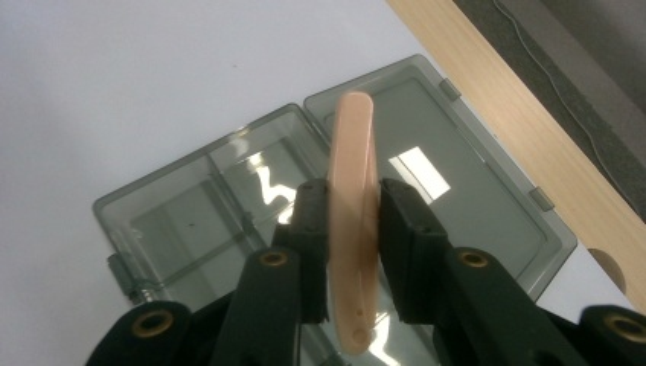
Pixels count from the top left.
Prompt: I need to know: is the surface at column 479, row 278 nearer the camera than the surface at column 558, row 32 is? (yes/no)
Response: Yes

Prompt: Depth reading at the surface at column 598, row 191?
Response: 315 mm

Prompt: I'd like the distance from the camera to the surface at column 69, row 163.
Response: 214 mm

